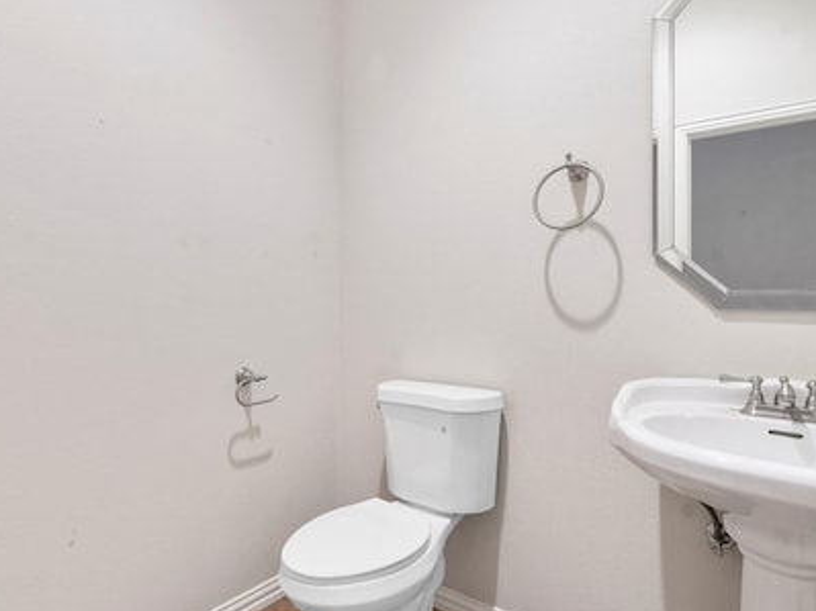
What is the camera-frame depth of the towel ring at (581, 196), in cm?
136.3
